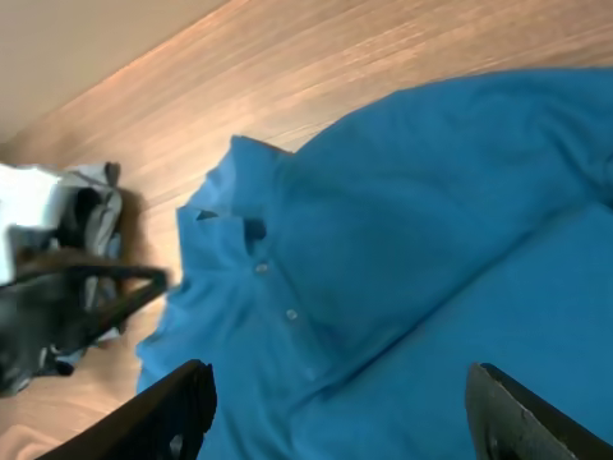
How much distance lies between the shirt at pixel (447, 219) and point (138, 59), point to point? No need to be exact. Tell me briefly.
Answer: 21 inches or so.
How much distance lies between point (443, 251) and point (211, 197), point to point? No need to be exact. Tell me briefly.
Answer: 12 inches or so.
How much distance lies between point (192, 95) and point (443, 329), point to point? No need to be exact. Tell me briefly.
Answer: 17 inches or so.
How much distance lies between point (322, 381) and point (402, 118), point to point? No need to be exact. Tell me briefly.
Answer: 10 inches or so.
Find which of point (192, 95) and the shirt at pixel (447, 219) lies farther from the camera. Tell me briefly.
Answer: Looks like point (192, 95).
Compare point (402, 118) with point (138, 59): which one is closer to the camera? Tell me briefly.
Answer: Point (402, 118).
